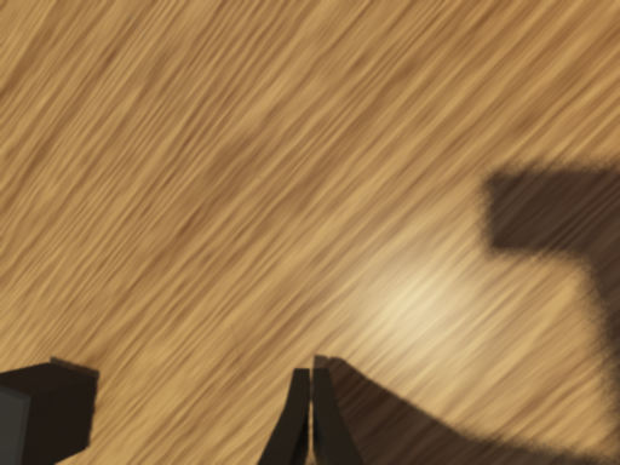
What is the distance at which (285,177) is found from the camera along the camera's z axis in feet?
0.52

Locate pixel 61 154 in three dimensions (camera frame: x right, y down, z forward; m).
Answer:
(-0.127, -0.040, 0.206)

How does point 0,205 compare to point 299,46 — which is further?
point 0,205

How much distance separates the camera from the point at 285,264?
0.511ft

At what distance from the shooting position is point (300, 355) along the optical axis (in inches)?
5.92

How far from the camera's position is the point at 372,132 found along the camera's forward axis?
148 millimetres

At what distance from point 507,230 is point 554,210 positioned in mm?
14

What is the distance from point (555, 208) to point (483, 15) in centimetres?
7.0

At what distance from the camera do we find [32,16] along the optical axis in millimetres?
224

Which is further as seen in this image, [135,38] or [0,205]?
[0,205]

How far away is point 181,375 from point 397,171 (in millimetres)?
121

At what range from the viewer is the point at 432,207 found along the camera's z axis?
0.452ft

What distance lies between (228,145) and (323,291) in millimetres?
73

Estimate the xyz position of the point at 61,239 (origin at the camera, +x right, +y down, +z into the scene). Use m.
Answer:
(-0.124, 0.003, 0.201)

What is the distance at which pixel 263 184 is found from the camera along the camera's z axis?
0.16 m

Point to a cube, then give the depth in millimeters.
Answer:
[44,414], 162 millimeters

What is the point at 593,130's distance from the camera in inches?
4.83

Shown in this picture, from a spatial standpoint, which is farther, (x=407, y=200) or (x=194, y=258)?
(x=194, y=258)
